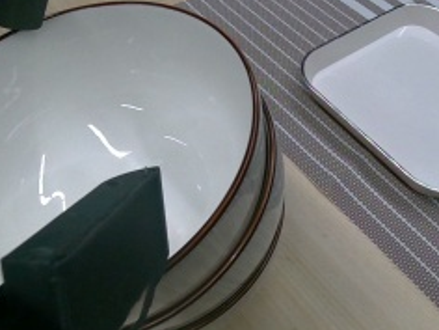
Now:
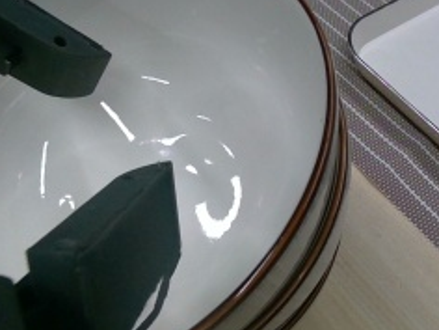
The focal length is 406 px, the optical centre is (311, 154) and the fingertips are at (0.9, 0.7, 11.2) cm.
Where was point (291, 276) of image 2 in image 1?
[227, 254]
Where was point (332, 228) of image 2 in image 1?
[262, 215]
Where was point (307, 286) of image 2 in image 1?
[246, 264]
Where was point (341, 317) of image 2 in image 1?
[292, 305]
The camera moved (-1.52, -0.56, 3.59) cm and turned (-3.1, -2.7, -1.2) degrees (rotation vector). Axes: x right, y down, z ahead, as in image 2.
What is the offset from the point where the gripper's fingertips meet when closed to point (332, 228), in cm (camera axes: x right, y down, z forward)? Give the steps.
Same point in image 1: (262, 215)
Lens distortion: small
Corrected for the turn = (262, 215) rotated by (3.1, 2.7, 1.2) degrees = (281, 192)
Disparity in x = 281 − 332 = -51 px
Pixels from centre = 281 − 311 = -30 px
Depth = (focal length × move right − pixels from centre × move ahead) / disparity = (406 × (-1.52) − (-30) × 3.59) / (-51) = (-617.12 − (-107.7)) / (-51) = -509.42 / (-51) = 10.0 cm
Right of the camera = (x − centre x) × depth / focal length = (332 − 311) × 10.0 / 406 = 0.5 cm
Down from the camera = (y − centre y) × depth / focal length = (228 − 154) × 10.0 / 406 = 1.8 cm
Offset = (right, down, depth) − fingertips = (0.5, 1.8, 10.0) − (0.9, 0.7, 11.2) = (-0.4, 1.1, -1.2) cm
Between the fingers? yes
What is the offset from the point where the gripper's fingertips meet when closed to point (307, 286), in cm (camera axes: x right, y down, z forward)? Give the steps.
Same point in image 1: (246, 264)
Lens distortion: small
Corrected for the turn = (246, 264) rotated by (3.1, 2.7, 1.2) degrees = (264, 239)
Disparity in y = 239 − 286 = -47 px
Pixels from centre = 239 − 154 = 85 px
Depth = (focal length × move down − pixels from centre × move ahead) / disparity = (406 × (-0.56) − 85 × 3.59) / (-47) = (-227.36 − 305.15) / (-47) = -532.51 / (-47) = 11.3 cm
Right of the camera = (x − centre x) × depth / focal length = (307 − 311) × 11.3 / 406 = -0.1 cm
Down from the camera = (y − centre y) × depth / focal length = (286 − 154) × 11.3 / 406 = 3.7 cm
Offset = (right, down, depth) − fingertips = (-0.1, 3.7, 11.3) − (0.9, 0.7, 11.2) = (-1.0, 3.0, 0.1) cm
Between the fingers? no
